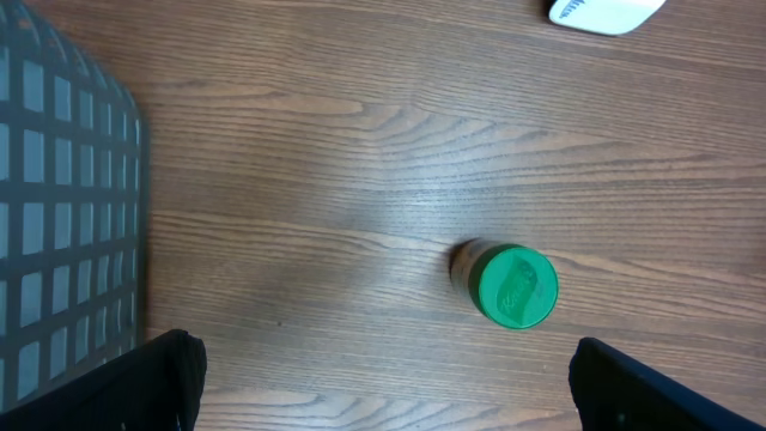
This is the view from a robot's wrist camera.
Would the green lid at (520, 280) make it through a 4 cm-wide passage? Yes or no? no
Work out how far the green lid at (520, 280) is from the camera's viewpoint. about 30 cm
